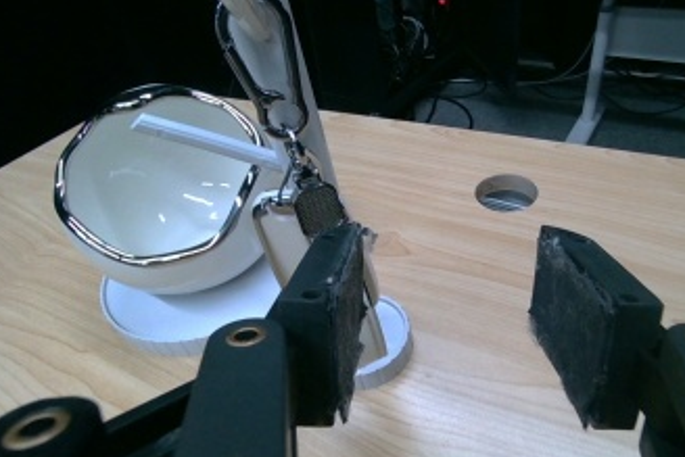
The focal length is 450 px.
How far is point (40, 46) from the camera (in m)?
0.950
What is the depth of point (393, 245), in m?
0.337
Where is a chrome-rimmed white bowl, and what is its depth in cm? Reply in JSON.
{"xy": [153, 197], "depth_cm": 31.8}
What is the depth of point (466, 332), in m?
0.274
